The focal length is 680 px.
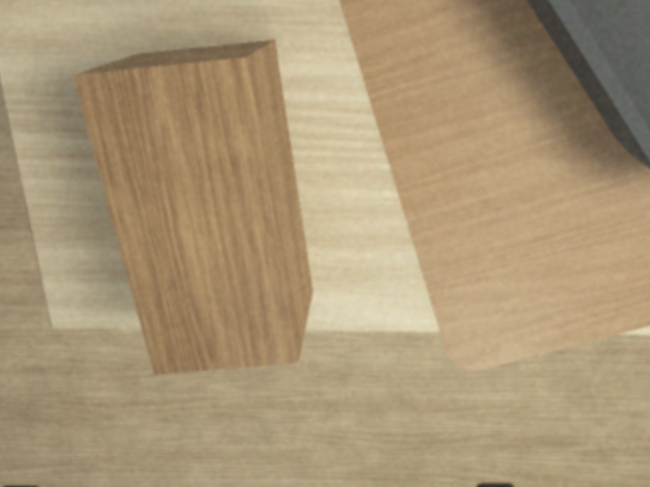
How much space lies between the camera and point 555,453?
54.94 inches

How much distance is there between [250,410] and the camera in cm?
140.9

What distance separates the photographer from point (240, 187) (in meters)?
0.227

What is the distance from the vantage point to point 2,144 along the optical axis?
1.242 m

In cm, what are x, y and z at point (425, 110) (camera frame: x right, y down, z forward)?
(4.0, -5.3, 27.4)

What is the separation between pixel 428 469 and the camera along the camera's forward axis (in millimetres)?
1432

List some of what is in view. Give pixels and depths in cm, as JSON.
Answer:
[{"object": "block", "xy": [204, 202], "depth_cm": 23.0}]

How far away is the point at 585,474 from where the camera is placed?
140.9 cm

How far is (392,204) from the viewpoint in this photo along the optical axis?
28.9 cm

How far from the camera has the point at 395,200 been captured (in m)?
0.289
